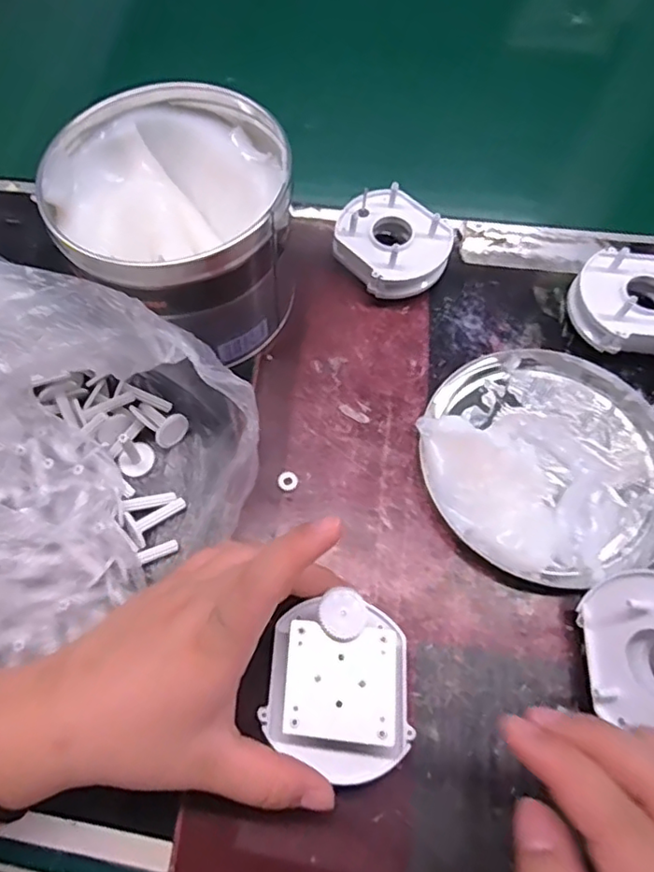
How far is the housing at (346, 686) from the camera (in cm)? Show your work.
Edges: (336, 587), (336, 786)
True size ≈ 8.1 cm
Size in the image = 786 - 587 = 199 px
Focal length ≈ 590 px
Depth = focal length × true size / size in the image = 590 × 8.1 / 199 = 24.0 cm
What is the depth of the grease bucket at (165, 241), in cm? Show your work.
Edges: (224, 87), (224, 365)
True size ≈ 15.9 cm
Size in the image = 365 - 87 = 278 px
Depth = focal length × true size / size in the image = 590 × 15.9 / 278 = 33.7 cm
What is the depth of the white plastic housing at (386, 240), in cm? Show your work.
Edges: (350, 201), (434, 284)
True size ≈ 7.4 cm
Size in the image = √((434 - 350)² + (284 - 201)²) = 118 px
Depth = focal length × true size / size in the image = 590 × 7.4 / 118 = 37.0 cm
